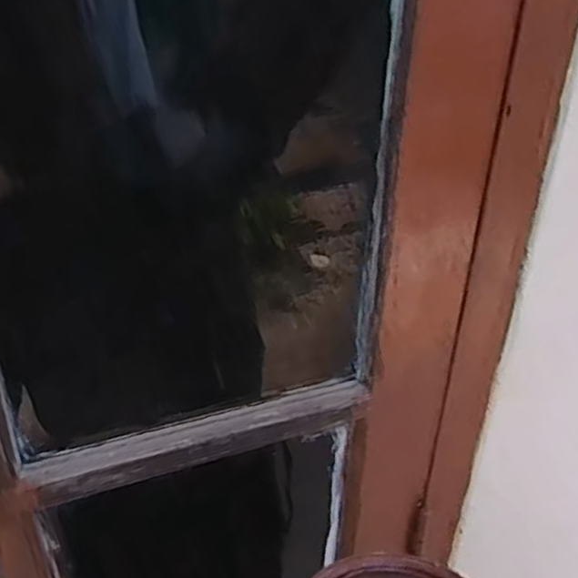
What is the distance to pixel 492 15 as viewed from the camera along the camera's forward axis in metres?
0.369

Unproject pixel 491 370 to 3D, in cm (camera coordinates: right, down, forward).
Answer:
(14.2, 6.0, 48.7)

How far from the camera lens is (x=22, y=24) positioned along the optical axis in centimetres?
61.0

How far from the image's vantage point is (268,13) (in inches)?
19.72

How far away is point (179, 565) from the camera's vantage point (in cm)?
81.4

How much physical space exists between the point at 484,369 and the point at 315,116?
22.8 centimetres

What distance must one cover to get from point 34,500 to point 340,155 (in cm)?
34.4

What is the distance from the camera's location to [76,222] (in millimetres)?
708

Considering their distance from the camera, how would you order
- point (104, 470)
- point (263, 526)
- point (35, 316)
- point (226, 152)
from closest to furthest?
point (104, 470) → point (226, 152) → point (35, 316) → point (263, 526)

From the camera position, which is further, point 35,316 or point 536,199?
point 35,316

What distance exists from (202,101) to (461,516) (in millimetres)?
404

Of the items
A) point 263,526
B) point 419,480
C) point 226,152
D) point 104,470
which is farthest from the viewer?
point 263,526

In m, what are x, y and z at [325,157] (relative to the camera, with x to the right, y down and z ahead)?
(0.026, -0.101, 0.541)

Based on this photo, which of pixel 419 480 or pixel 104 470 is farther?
pixel 419 480

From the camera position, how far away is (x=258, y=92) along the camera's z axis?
534 millimetres

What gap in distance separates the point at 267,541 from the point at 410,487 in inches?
16.52

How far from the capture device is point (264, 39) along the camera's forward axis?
511mm

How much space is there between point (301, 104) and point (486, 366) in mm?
240

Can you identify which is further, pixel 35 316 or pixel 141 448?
pixel 35 316

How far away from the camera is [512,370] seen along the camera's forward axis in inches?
19.39

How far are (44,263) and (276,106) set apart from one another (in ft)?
1.071

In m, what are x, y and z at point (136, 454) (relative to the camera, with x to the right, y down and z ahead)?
(-0.092, 0.100, 0.378)

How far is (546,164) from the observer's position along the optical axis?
0.423 m
